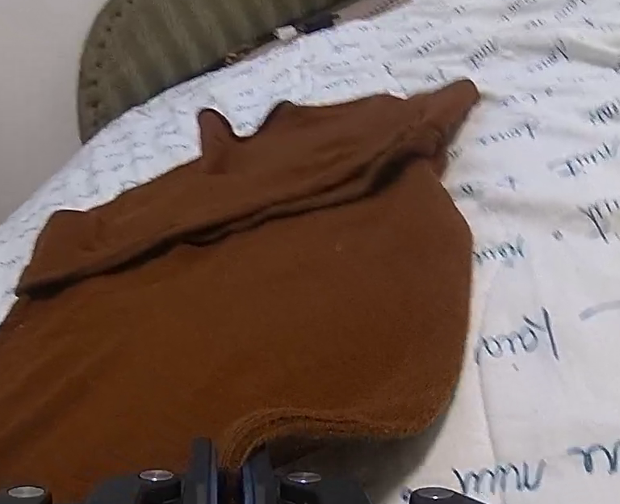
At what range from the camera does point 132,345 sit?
363 millimetres

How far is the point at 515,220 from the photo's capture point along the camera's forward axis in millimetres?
307

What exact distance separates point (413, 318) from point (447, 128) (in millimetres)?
197

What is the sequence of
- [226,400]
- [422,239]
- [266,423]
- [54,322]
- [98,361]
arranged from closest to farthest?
[266,423] → [226,400] → [422,239] → [98,361] → [54,322]

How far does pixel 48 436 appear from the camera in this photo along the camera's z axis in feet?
0.960

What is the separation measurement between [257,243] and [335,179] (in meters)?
0.075

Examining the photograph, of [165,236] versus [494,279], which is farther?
[165,236]

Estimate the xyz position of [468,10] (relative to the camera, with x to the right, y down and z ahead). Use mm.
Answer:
(200, -296, 680)

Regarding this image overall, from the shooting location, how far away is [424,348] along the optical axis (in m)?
0.251

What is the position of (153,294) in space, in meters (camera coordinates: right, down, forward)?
(-0.109, 0.029, 0.412)

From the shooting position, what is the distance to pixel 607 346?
8.21 inches

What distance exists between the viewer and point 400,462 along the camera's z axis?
0.207 metres

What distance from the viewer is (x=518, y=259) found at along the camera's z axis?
280 mm

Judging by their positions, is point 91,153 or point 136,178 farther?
point 91,153

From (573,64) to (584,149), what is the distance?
0.152 m

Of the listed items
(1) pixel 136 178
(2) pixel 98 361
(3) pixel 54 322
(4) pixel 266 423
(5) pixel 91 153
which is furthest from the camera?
(5) pixel 91 153

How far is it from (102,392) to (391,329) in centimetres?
17.3

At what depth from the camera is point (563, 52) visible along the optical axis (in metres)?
0.455

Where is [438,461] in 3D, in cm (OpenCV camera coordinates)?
(4.8, 7.5, 20.6)

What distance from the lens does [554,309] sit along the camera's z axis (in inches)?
9.48

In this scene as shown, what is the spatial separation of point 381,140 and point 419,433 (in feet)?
0.902

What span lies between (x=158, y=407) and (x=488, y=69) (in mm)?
405

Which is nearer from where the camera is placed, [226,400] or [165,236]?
[226,400]
